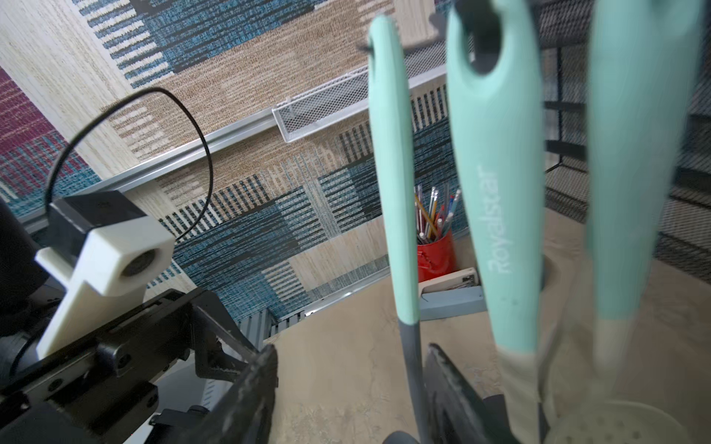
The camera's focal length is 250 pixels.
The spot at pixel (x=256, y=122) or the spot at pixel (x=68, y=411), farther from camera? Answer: The spot at pixel (x=256, y=122).
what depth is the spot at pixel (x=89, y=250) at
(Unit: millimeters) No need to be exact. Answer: 119 millimetres.
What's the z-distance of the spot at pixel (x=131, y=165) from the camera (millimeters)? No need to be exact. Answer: 457 millimetres.
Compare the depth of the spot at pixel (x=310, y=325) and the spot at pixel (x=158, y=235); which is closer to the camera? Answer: The spot at pixel (x=158, y=235).
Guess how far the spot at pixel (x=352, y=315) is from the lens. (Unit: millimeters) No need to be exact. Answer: 531 millimetres.
